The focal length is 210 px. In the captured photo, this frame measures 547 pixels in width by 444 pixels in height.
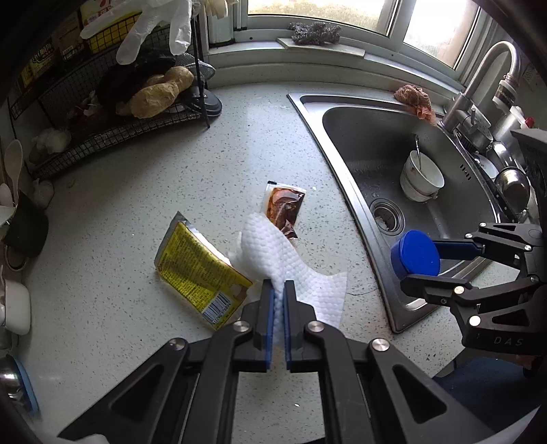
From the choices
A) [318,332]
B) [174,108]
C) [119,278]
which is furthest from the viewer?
[174,108]

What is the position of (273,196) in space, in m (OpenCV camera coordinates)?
(-0.003, -0.036, 0.224)

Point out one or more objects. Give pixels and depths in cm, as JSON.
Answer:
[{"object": "white paper towel", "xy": [274, 253], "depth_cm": 11.8}, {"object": "yellow foil packet", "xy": [198, 270], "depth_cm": 14.6}, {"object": "countertop", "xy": [137, 191], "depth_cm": 23.0}]

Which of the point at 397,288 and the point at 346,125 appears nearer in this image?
the point at 397,288

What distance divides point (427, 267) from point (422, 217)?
465mm

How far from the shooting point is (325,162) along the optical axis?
0.856ft

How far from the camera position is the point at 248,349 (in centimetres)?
6.6

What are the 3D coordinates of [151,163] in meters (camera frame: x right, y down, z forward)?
(-0.176, -0.093, 0.248)

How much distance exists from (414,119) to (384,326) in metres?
0.501

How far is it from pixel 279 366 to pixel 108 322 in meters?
0.192

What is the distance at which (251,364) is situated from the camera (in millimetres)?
61

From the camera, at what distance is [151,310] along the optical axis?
174 mm

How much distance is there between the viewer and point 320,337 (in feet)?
0.220

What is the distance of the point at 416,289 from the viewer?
11.3 centimetres

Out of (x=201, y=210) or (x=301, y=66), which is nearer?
(x=201, y=210)

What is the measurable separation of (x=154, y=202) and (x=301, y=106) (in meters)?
0.273

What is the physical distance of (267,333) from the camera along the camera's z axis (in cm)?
7.3

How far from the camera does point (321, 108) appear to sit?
33.2cm
